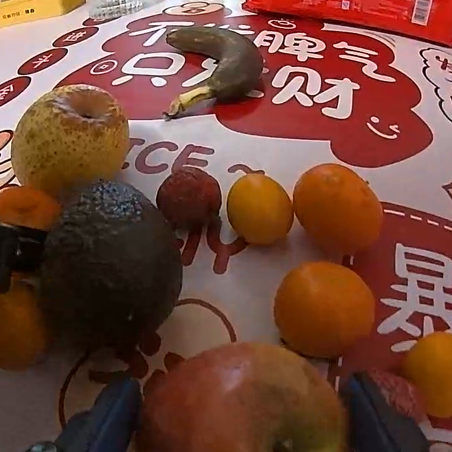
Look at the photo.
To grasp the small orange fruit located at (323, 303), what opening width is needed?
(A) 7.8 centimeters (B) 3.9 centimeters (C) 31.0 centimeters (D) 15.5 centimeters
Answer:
B
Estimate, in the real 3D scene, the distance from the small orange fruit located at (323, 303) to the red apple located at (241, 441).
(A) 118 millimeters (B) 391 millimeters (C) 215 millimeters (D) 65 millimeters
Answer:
D
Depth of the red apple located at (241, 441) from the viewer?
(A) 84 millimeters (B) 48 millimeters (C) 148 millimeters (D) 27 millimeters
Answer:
A
